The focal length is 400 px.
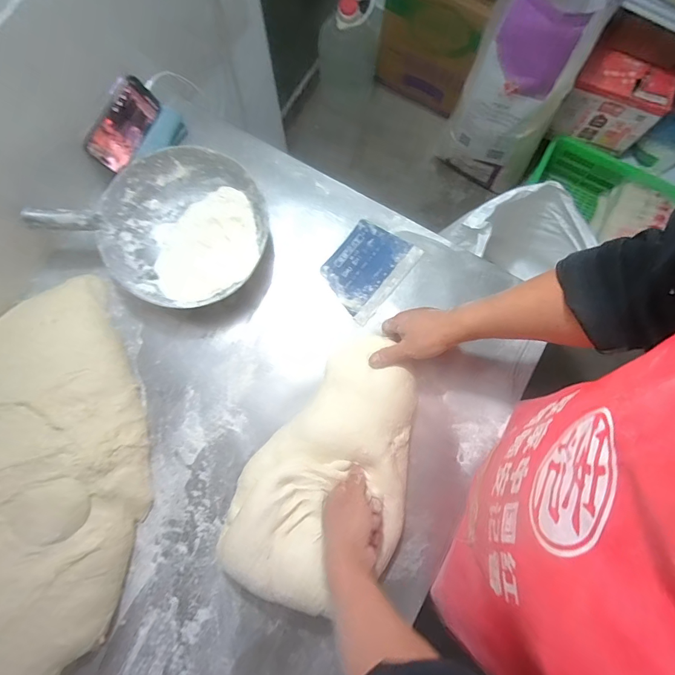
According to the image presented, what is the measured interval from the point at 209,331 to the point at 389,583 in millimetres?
474

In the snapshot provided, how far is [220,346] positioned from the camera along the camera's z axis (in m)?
0.657

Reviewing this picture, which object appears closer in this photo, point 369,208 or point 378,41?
point 369,208

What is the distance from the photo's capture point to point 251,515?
0.540 m

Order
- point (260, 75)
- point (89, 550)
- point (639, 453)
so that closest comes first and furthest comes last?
point (639, 453) → point (89, 550) → point (260, 75)

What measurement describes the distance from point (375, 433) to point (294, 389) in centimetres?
15.9

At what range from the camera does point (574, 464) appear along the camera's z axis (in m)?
0.275

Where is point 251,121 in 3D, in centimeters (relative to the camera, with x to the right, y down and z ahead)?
(-21.4, -53.7, 100.5)

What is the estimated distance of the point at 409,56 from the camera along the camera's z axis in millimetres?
1444

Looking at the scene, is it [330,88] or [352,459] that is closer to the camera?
[352,459]

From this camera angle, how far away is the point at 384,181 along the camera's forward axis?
1567mm

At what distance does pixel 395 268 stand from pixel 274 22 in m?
1.175

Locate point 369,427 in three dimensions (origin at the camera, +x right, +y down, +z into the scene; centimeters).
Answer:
(4.6, 13.0, 58.2)

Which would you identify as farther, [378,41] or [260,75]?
[378,41]

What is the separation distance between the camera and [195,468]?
62.4cm

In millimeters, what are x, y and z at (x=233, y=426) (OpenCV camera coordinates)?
(-165, 140, 637)

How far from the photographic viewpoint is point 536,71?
107.0 cm

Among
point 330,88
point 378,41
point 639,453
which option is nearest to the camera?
point 639,453

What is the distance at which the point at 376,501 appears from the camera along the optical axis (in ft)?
1.786

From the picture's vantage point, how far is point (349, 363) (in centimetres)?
62.3

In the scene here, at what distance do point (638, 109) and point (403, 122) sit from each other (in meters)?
0.778

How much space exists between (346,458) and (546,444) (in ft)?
0.958

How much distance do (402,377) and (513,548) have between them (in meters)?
0.293
